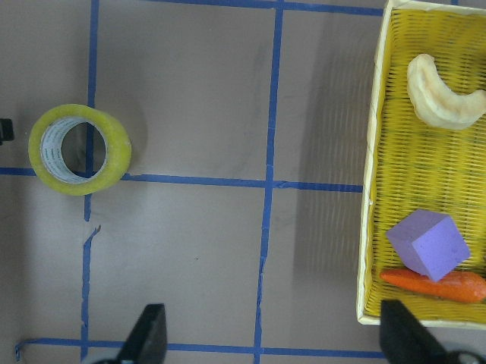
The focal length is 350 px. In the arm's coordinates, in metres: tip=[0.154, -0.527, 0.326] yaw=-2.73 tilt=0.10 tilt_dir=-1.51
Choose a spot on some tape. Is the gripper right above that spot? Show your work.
Tape: at (79, 149)
Going straight down, the gripper lands at: (247, 222)
Offset right in the picture ≈ -0.224 m
Offset up in the picture ≈ 0.104 m
Picture right, in the arm's axes = (cos(yaw), sin(yaw)) = (cos(-2.73), sin(-2.73)) = (-0.916, -0.400)
Picture up, in the arm's axes = (-sin(yaw), cos(yaw)) = (0.400, -0.916)
Move = offset right × picture right + offset up × picture up = -0.224 × (-0.916, -0.400) + 0.104 × (0.400, -0.916) = (0.247, -0.006) m
Goal = tip + move = (0.154, -0.527) + (0.247, -0.006) = (0.401, -0.533) m
Distance to move = √(0.247² + (-0.006)²) = 0.247 m
Lined up (within 0.02 m)? 0.247 ≥ 0.02, so no
